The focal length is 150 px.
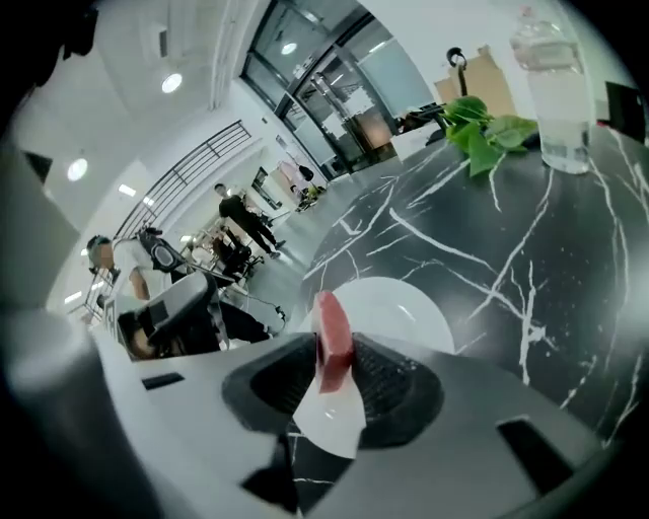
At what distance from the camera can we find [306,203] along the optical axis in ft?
13.842

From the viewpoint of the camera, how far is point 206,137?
308.2 cm

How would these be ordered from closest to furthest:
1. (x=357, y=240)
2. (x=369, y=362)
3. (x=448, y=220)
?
(x=369, y=362) → (x=448, y=220) → (x=357, y=240)

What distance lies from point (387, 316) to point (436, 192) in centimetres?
20.4

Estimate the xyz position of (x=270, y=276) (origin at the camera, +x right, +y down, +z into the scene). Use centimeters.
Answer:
(-96.6, 29.9, 243.9)

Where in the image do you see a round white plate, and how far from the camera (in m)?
[401,303], 0.125 m

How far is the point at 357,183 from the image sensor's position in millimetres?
2989

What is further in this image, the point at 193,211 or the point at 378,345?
the point at 193,211

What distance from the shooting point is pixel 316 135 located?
3.383 metres

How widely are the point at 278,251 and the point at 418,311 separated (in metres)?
3.037

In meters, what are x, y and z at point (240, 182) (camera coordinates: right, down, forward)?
(-2.766, -2.377, 4.171)

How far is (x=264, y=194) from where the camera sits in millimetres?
4469

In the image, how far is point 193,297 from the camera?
0.119m

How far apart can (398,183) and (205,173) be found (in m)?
5.179

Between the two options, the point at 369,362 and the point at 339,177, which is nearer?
the point at 369,362

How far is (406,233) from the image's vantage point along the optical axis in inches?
7.29

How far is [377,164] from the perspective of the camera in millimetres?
3144

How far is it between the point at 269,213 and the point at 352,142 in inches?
126.66
